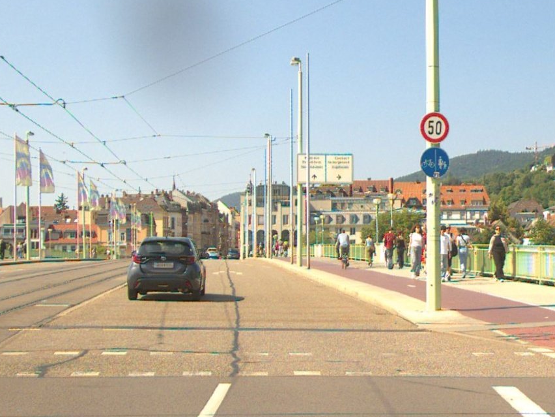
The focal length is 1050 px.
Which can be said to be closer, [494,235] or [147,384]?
[147,384]

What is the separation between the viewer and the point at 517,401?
9.79 metres

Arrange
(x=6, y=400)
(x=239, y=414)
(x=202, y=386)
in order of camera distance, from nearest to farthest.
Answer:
(x=239, y=414), (x=6, y=400), (x=202, y=386)

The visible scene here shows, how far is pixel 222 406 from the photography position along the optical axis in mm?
9490

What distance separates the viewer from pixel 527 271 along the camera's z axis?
99.1 feet

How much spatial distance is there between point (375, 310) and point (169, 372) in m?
9.92

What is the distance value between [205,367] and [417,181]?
948 centimetres

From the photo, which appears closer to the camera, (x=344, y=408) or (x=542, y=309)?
(x=344, y=408)

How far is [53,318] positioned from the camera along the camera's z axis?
61.5 feet

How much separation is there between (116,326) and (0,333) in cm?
205

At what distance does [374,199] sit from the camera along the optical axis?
197 ft

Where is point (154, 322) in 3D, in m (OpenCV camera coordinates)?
(-2.09, 1.86, 18.16)

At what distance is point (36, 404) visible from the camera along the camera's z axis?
959cm

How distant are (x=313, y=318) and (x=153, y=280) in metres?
6.47

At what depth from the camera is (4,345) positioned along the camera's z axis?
14476 millimetres

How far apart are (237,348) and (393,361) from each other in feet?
8.15

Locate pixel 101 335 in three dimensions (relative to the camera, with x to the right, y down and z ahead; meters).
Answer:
(-2.59, 1.78, 15.71)

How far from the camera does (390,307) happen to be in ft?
72.5

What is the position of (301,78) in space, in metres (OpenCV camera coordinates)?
(1.35, -6.69, 57.30)

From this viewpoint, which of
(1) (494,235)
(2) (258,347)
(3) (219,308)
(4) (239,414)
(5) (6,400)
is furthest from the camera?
(1) (494,235)

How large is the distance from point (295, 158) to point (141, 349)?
4281 cm

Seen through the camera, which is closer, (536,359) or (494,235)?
(536,359)

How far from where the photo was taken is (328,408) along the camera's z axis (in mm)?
9376
